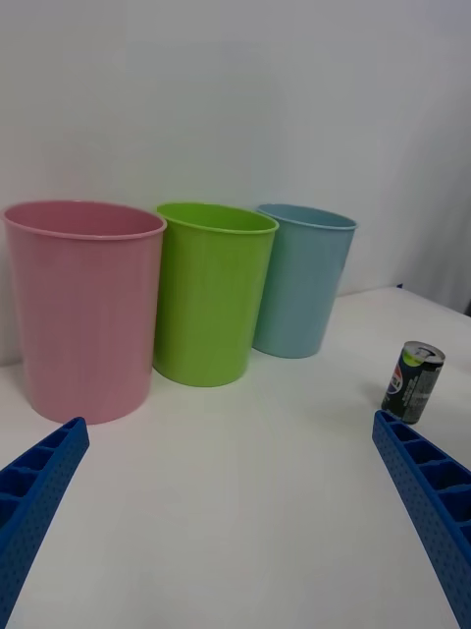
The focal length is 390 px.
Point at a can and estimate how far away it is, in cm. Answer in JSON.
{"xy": [416, 371], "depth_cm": 47.5}
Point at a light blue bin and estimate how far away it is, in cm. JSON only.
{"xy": [308, 258], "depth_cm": 56.8}
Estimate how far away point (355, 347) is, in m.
0.70
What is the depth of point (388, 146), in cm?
80.8
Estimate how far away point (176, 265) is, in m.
0.47
